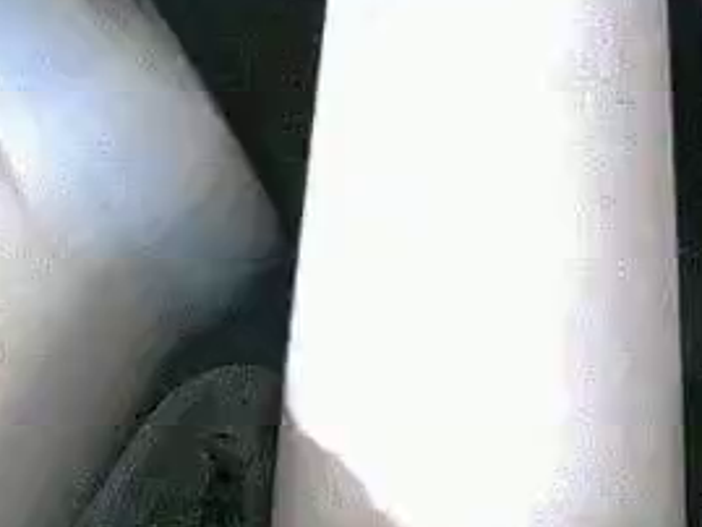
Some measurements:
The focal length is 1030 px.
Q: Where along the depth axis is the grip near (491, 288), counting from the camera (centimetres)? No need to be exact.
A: 9 cm
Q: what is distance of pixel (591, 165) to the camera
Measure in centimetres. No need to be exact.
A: 10 cm
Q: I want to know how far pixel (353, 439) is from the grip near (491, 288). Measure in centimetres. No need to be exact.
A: 2 cm
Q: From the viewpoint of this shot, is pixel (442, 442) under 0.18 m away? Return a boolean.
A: true
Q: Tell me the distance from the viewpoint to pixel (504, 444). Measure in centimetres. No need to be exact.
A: 8 cm
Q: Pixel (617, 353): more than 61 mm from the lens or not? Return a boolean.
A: true
